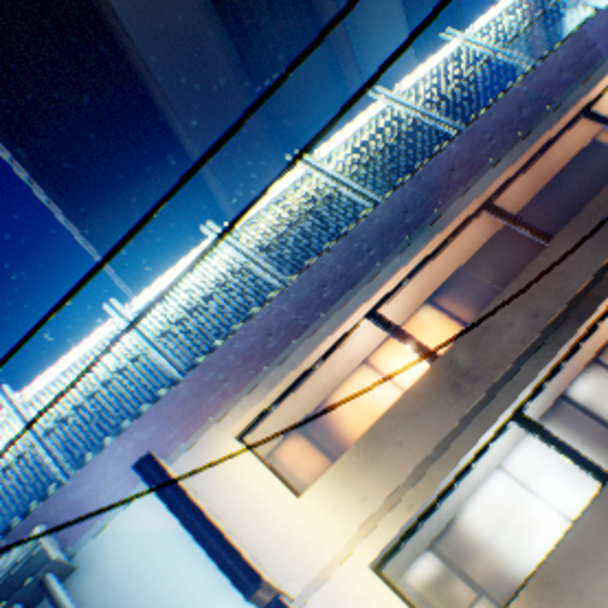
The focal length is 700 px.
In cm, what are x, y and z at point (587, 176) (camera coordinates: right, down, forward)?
(533, -241, 1252)

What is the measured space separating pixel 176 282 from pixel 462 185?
861 centimetres

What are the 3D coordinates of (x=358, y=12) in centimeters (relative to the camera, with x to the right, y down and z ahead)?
(204, -1011, 2466)

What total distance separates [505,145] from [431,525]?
681 centimetres

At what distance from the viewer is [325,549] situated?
8941 mm

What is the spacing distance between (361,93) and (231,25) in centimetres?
2161

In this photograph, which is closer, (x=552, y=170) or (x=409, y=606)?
(x=409, y=606)

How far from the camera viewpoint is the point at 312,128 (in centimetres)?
2799

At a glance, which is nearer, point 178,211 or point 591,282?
point 591,282

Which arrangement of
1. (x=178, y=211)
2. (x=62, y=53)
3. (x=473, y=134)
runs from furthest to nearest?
(x=178, y=211)
(x=62, y=53)
(x=473, y=134)

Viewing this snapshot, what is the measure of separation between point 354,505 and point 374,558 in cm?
75

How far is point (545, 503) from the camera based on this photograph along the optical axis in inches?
363

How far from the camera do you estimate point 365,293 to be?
11.3 m

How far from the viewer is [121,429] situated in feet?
37.7

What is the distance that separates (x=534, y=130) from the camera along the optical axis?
12194 mm

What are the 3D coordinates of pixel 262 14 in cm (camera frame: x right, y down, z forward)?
(-120, -968, 2444)

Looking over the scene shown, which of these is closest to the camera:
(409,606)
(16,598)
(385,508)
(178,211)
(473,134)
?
(409,606)

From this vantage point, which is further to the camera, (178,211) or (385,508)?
(178,211)

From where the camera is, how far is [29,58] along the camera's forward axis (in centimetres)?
2109

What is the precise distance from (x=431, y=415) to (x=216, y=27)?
53.5 feet

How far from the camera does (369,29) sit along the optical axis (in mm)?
25294

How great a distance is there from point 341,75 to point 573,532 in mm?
22421

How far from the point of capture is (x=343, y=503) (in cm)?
923
